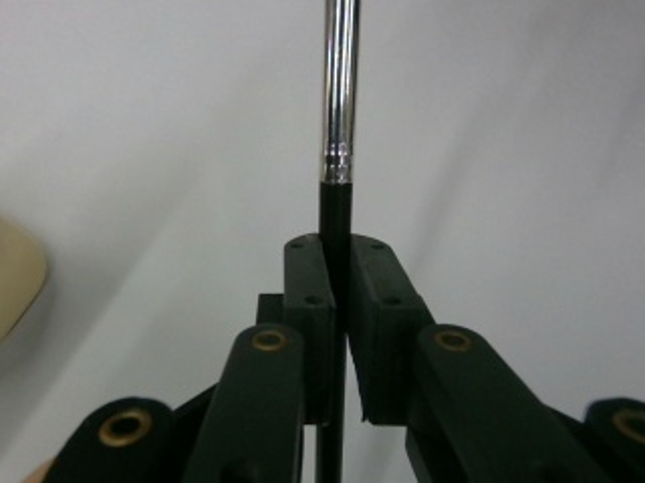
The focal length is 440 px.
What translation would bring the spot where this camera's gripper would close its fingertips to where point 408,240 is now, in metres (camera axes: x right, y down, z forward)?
(0.034, -0.008, 0.081)

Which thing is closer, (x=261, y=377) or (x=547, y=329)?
(x=261, y=377)

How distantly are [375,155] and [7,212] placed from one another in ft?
0.593

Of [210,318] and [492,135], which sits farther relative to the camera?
[492,135]

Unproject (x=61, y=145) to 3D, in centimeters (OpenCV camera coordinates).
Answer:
(-13.5, -4.9, 21.8)

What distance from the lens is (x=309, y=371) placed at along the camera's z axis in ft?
0.249

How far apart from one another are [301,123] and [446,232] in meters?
0.089

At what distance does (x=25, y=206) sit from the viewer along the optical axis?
0.672ft

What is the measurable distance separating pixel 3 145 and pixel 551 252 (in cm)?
27.2

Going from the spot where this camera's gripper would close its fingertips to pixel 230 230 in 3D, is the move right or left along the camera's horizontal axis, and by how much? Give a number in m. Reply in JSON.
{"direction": "left", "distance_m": 0.045}

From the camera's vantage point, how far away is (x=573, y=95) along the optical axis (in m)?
0.222

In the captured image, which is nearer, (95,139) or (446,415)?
(446,415)

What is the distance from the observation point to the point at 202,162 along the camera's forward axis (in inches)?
8.37

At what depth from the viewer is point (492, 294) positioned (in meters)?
0.185

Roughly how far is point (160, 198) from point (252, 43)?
104 millimetres

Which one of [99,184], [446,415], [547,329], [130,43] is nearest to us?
[446,415]

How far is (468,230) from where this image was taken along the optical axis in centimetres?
19.7

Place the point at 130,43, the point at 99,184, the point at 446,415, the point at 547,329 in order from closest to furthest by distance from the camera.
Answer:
the point at 446,415, the point at 547,329, the point at 99,184, the point at 130,43

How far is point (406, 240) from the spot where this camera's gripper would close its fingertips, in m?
0.088

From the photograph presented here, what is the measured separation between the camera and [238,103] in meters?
0.226

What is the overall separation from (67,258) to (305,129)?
0.420 ft

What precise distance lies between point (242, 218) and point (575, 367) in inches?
5.88

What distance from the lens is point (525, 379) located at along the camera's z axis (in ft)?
0.565

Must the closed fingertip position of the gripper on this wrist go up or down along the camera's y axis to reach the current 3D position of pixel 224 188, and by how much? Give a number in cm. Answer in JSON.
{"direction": "up", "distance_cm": 3.3}

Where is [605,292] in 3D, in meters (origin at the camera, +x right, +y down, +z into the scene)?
(0.116, 0.021, 0.185)

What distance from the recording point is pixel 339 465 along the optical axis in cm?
10.4

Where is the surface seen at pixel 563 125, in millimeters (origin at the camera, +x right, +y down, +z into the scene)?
(115, -56, 216)
